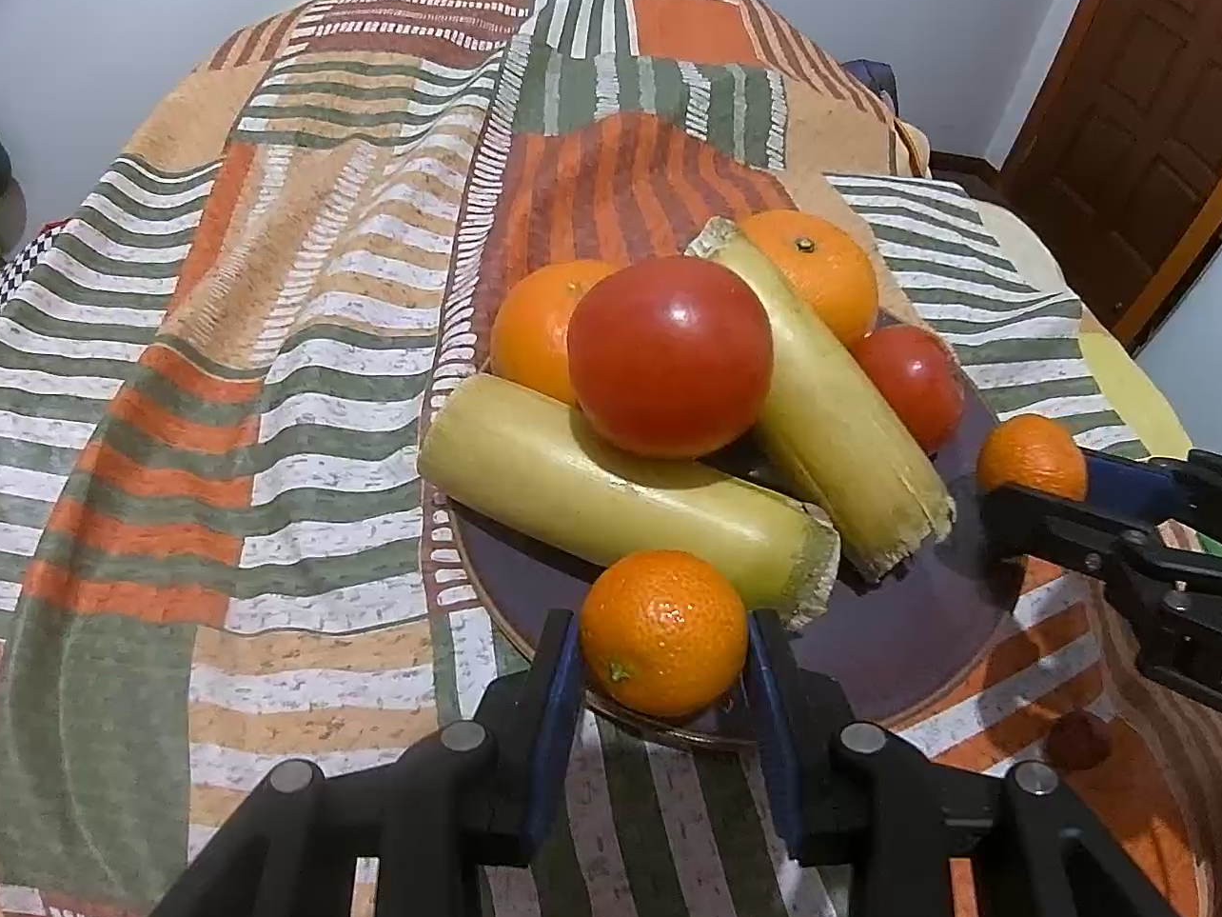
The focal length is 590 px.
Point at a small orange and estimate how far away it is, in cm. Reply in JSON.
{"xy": [662, 622], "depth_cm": 10.6}
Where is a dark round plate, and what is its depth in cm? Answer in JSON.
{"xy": [900, 639], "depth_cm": 15.7}
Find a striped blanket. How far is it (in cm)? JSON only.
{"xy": [181, 557], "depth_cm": 14.5}
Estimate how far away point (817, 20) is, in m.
1.139
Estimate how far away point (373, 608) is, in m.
0.150
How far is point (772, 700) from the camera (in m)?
0.088
